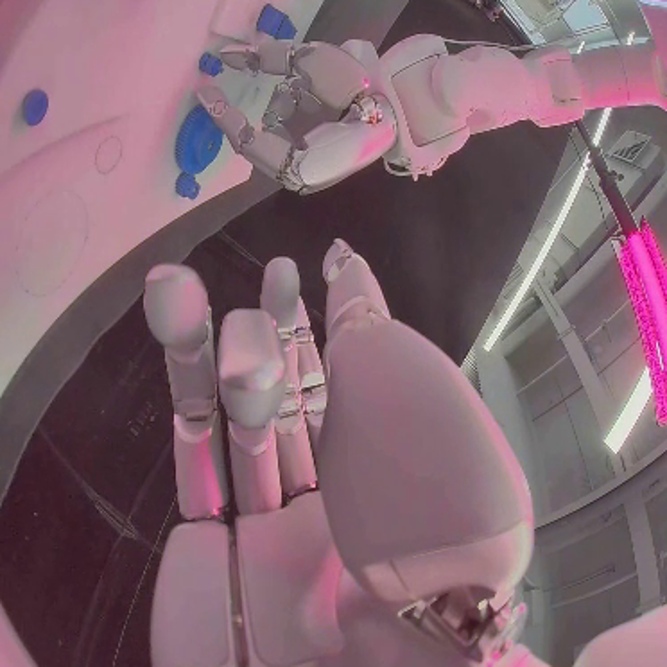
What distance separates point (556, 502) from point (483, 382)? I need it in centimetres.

108.2 centimetres.

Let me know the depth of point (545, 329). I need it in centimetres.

202.6 centimetres.

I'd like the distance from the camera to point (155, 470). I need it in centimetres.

54.9 centimetres.

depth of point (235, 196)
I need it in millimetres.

366 millimetres.

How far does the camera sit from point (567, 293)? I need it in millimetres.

1798 millimetres.

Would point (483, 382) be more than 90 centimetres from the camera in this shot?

Yes.

